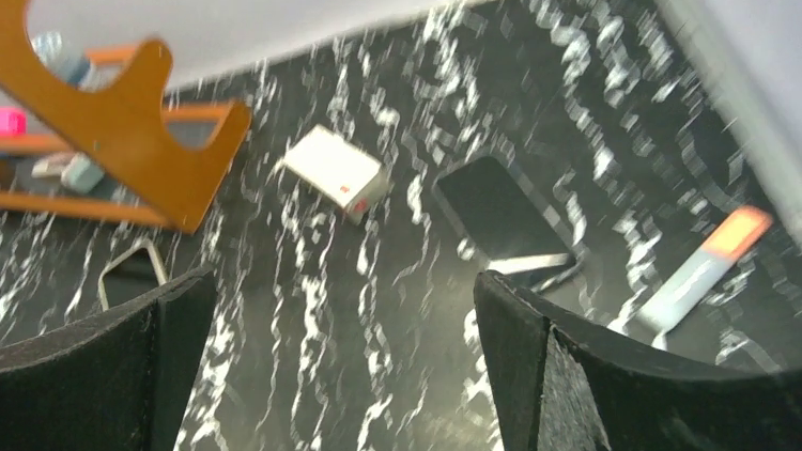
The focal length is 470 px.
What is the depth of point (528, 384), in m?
0.103
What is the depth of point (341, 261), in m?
0.462
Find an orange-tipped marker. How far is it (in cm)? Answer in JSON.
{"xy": [709, 262], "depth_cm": 34.0}
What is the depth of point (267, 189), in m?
0.547
